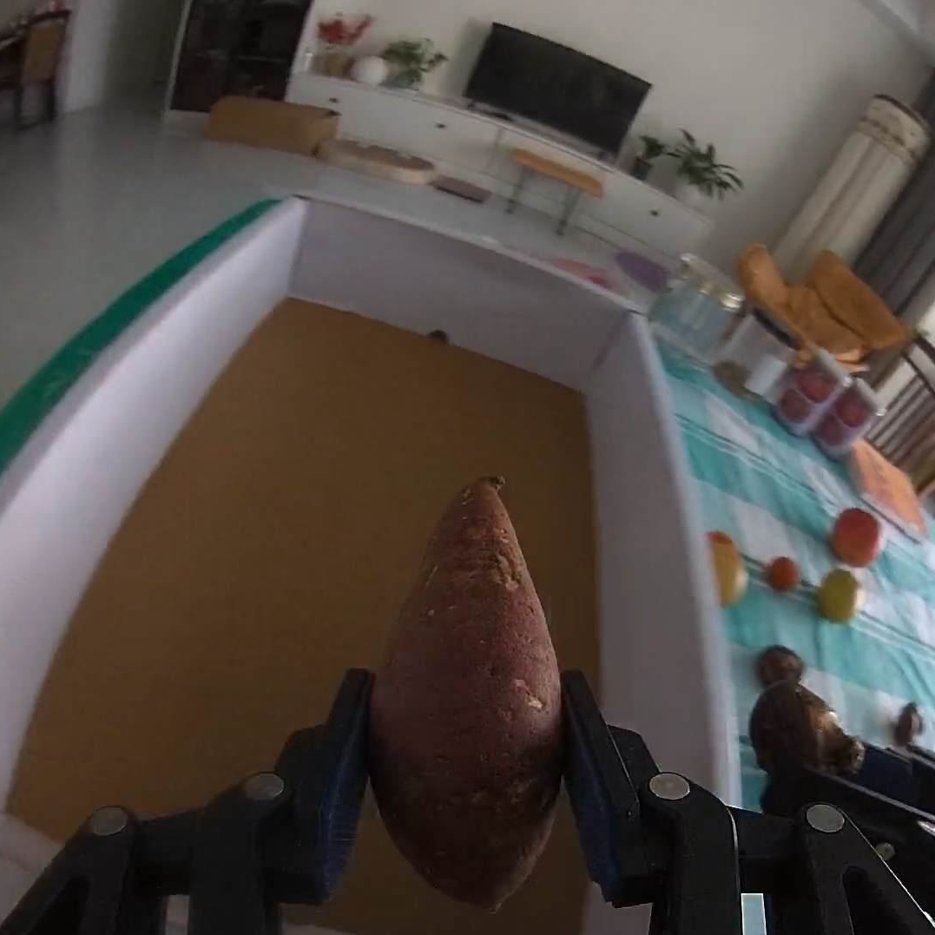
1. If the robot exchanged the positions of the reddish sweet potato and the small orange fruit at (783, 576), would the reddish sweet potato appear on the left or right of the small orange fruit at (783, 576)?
right
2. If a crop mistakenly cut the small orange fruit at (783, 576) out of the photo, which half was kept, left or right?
left
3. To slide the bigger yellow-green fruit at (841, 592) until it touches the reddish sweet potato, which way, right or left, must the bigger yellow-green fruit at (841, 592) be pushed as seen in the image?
left
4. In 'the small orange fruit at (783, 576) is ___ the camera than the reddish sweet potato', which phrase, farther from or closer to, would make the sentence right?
farther from
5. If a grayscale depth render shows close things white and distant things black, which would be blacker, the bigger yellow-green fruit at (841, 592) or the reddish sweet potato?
the bigger yellow-green fruit
